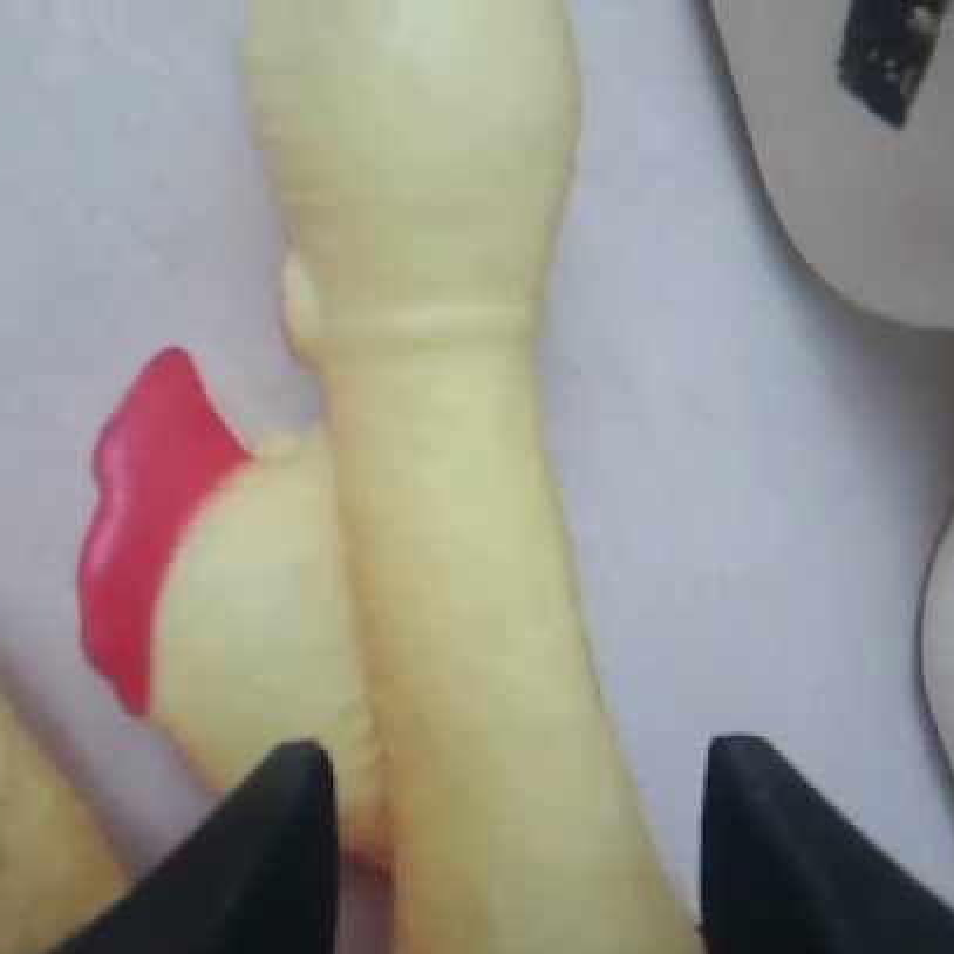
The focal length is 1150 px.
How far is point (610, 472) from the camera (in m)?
0.20
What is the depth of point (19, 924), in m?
0.11
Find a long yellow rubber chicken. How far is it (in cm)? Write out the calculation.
Pixel: (362, 584)
Edge pixels: (85, 625), (569, 550)
Size in pixels = √((569 − 85)² + (625 − 550)²) = 490 px
Physical size ≈ 5.9 cm
Depth = focal length × physical size / size in pixels = 1150 × 5.9 / 490 = 13.8 cm
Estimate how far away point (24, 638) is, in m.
0.16
